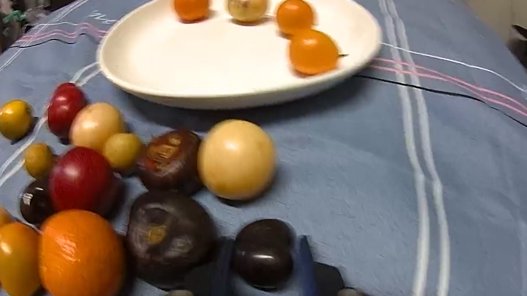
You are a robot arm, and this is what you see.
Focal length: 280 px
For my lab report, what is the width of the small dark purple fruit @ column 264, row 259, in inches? Roughly 1 inch.
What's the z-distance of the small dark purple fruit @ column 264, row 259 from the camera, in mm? Roughly 106 millimeters.
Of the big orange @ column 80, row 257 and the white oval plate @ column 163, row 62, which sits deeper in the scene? The white oval plate.
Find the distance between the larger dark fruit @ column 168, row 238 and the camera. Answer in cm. Roughly 11 centimeters.
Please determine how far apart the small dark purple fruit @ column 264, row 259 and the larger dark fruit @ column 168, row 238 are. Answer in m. Roughly 0.04 meters.
